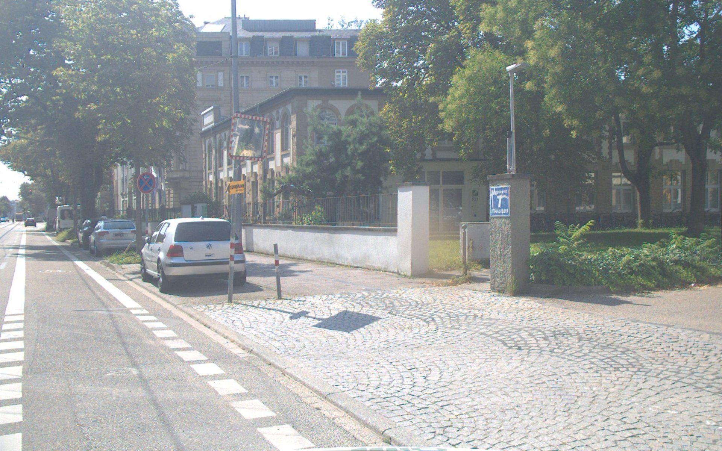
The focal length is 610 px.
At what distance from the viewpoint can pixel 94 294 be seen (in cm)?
1180

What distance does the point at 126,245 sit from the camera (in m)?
24.0

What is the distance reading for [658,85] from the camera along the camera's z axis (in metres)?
14.1

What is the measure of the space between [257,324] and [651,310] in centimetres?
551

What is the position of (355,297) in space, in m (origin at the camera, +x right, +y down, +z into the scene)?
(-0.18, 1.22, 10.27)

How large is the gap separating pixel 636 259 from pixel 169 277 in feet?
28.5

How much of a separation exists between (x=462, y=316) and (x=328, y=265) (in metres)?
7.91

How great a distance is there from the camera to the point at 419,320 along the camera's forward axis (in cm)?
856

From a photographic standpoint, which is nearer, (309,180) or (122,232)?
(122,232)

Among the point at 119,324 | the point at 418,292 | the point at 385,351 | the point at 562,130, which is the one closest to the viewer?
the point at 385,351

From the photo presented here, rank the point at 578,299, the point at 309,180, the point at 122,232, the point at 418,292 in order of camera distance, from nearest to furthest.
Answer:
the point at 578,299, the point at 418,292, the point at 122,232, the point at 309,180

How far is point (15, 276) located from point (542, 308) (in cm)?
1354

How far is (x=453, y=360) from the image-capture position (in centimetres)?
634

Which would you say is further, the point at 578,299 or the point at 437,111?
the point at 437,111

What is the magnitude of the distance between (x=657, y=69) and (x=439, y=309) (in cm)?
898

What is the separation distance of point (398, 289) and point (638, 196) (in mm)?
21774

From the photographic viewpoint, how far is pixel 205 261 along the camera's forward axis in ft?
38.9

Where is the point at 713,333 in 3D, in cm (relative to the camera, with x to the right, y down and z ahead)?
(394, 121, 690)

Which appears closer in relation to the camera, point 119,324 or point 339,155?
point 119,324

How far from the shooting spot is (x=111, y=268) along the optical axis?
18.8 meters

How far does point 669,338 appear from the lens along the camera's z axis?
681 centimetres

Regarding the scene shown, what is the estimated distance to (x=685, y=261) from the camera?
441 inches

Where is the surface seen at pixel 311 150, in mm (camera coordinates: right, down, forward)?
(-2519, -3096, 27793)
